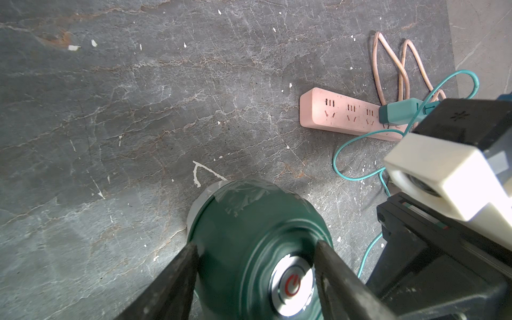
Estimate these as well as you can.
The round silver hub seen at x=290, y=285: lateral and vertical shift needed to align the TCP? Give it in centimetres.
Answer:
right by 1.7 cm; down by 0.4 cm
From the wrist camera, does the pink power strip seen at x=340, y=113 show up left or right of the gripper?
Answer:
right
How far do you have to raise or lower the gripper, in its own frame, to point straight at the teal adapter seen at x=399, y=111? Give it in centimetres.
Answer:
up by 2.3 cm
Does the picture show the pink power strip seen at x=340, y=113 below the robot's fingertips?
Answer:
no
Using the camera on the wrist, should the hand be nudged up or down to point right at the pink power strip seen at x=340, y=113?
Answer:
up
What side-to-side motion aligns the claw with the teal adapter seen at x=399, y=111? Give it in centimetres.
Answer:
right by 20.5 cm
